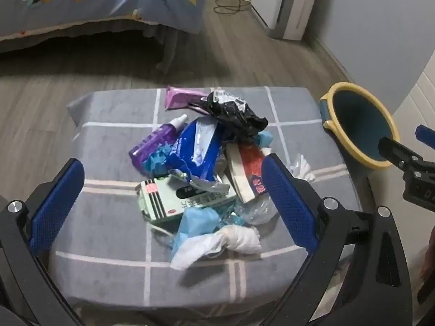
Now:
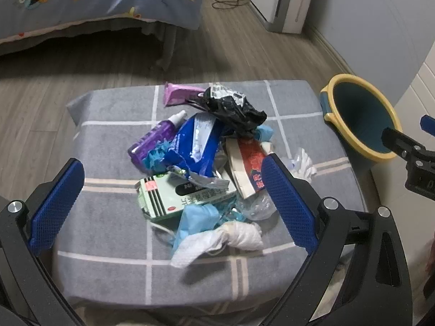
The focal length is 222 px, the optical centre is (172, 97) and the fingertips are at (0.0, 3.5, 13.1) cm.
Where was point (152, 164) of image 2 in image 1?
[153, 167]
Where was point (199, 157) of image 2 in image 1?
[200, 161]
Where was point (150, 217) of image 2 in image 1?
[150, 220]
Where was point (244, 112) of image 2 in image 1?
[245, 117]
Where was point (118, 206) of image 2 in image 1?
[118, 208]
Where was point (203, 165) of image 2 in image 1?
[204, 169]
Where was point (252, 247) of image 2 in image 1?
[250, 250]
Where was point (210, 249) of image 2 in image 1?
[209, 252]
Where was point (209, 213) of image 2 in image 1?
[209, 216]
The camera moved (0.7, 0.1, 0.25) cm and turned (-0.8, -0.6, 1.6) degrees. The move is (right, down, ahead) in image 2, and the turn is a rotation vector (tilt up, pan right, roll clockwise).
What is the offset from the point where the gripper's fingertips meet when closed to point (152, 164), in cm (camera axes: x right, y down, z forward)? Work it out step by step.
Same point in image 1: (153, 167)
Lens distortion: small
With the camera's turn undone = (153, 167) rotated by (0.8, 0.6, -1.6) degrees = (157, 164)
Shift in x = 157 - 152 = 5 px, too small to triangulate
Depth by eye ≈ 31.5 cm
Right of the camera ≈ -3.0 cm
Down from the camera ≈ 9.8 cm
Offset = (right, down, depth) - fingertips = (-3.0, 9.8, 31.5) - (0.0, 3.5, 13.1) = (-3.0, 6.3, 18.4) cm
If I closed now, would that point be between the fingertips? no
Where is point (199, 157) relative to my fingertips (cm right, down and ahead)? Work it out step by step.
Same point in image 1: (200, 161)
Lens distortion: small
With the camera's turn undone = (200, 161) rotated by (0.8, 0.6, -1.6) degrees = (204, 157)
Shift in x = 204 - 199 = 5 px, too small to triangulate
Depth by eye ≈ 28.4 cm
Right of the camera ≈ 3.5 cm
Down from the camera ≈ 7.9 cm
Offset = (right, down, depth) - fingertips = (3.5, 7.9, 28.4) - (0.0, 3.5, 13.1) = (3.5, 4.4, 15.3) cm
If I closed now, would that point be between the fingertips? no
